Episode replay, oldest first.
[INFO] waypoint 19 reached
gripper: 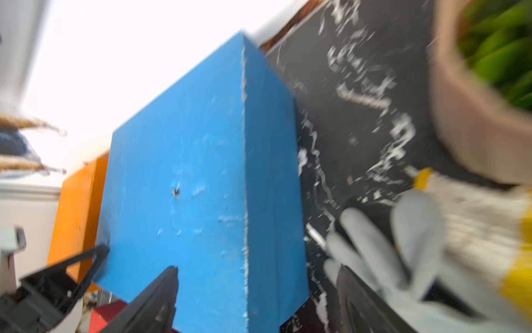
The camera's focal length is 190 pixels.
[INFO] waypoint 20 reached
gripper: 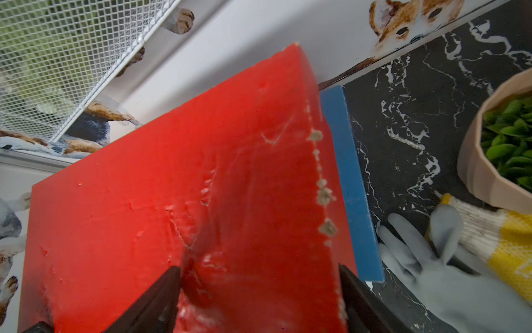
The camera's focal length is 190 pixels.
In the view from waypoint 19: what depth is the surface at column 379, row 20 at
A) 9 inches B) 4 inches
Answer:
A)
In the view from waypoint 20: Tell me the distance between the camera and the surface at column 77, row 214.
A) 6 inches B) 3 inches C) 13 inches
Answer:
A)
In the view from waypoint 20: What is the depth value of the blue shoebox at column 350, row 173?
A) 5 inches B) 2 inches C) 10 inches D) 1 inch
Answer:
C)
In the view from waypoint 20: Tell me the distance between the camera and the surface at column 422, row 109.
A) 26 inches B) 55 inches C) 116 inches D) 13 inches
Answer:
D)
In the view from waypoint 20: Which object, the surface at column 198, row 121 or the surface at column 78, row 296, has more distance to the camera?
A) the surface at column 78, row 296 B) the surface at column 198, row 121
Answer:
A)
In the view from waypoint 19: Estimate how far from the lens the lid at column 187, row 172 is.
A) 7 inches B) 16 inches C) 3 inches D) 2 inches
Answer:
A)
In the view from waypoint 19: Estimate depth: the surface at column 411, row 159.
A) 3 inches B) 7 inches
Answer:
B)
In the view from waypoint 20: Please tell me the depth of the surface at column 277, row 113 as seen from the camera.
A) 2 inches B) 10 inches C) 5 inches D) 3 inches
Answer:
D)
